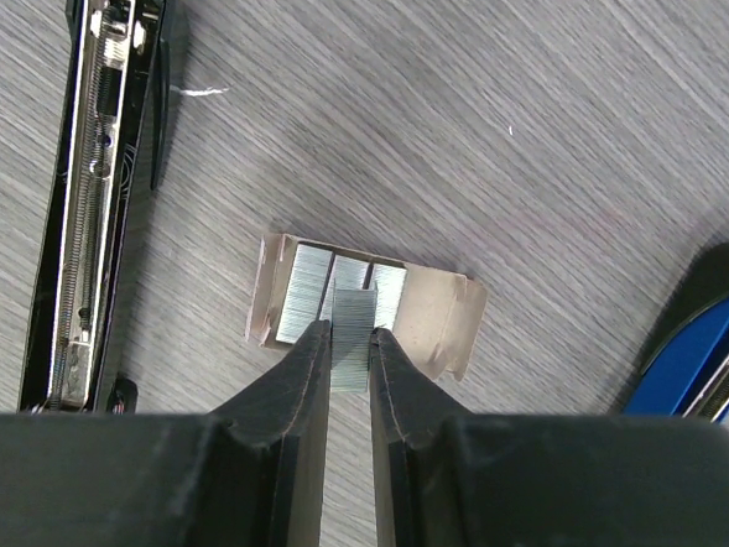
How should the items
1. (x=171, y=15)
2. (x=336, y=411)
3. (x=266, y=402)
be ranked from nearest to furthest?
(x=266, y=402) → (x=171, y=15) → (x=336, y=411)

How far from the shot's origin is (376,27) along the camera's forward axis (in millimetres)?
162

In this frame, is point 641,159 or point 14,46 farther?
point 641,159

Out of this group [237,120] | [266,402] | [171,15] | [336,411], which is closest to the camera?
[266,402]

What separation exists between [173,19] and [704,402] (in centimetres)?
21.6

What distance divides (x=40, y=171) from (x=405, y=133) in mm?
124

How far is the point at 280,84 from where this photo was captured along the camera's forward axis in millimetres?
163

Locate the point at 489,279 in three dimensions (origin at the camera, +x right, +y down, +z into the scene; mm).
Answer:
(47, 2, 185)

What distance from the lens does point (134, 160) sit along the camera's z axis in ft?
0.458

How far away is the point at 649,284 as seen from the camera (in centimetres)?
19.2

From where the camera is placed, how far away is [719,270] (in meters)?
0.180

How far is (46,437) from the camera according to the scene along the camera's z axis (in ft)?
0.106

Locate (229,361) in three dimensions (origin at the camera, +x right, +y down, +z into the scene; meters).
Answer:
(-0.051, 0.033, 0.180)

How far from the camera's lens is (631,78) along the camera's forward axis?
17.5 cm

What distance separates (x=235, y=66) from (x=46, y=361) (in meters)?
0.113

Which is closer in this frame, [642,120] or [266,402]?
[266,402]

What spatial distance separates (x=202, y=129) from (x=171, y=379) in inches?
3.60

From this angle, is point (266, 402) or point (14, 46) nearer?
point (266, 402)

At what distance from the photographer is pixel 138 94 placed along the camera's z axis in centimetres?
13.6

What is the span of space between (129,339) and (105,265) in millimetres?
41

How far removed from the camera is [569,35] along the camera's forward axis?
0.169 meters

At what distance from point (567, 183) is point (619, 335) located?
0.218 ft

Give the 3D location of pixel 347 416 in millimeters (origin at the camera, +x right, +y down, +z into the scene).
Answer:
(-7, 56, 190)
